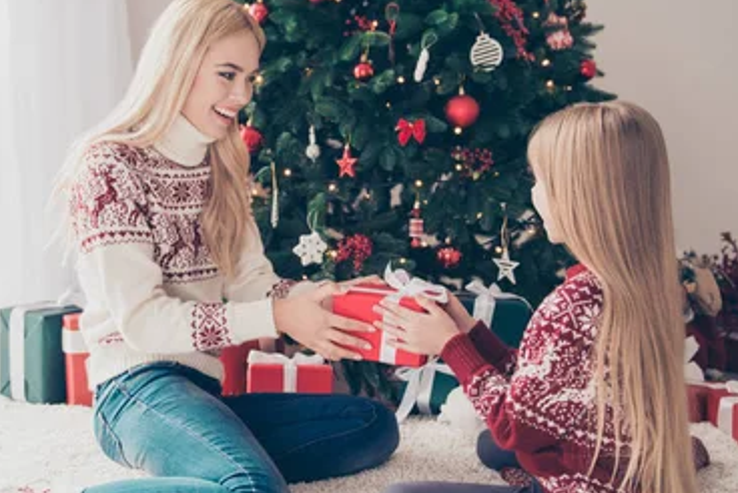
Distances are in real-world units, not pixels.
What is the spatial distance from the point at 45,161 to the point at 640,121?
1.86m

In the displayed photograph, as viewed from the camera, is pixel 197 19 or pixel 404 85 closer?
pixel 197 19

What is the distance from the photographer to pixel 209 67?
1.69m

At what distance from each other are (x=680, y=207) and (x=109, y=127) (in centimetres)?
251

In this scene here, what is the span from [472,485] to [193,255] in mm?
675

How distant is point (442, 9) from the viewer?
2.18 metres

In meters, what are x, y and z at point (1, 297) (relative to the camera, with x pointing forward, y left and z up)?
(2.60, 1.03, -0.14)

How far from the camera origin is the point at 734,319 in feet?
9.58

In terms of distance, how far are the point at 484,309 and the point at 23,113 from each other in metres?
1.43

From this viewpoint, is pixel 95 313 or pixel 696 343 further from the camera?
pixel 696 343

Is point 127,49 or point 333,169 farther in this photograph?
point 127,49

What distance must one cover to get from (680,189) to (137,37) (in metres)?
2.05

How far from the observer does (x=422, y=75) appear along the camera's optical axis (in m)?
2.22

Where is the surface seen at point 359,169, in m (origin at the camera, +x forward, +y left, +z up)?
(2.27, 0.02, 0.18)

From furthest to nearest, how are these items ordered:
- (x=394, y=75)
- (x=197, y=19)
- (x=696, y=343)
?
1. (x=696, y=343)
2. (x=394, y=75)
3. (x=197, y=19)

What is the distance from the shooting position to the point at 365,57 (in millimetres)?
2185

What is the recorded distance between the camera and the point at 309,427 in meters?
1.79

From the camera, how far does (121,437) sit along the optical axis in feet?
5.27

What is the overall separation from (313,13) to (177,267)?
0.80 meters

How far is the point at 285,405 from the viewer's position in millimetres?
1819

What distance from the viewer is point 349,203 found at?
237cm

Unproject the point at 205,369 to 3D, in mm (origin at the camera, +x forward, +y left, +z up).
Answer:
(1769, 309, -233)

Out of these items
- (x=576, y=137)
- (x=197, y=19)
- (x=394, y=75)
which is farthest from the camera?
(x=394, y=75)
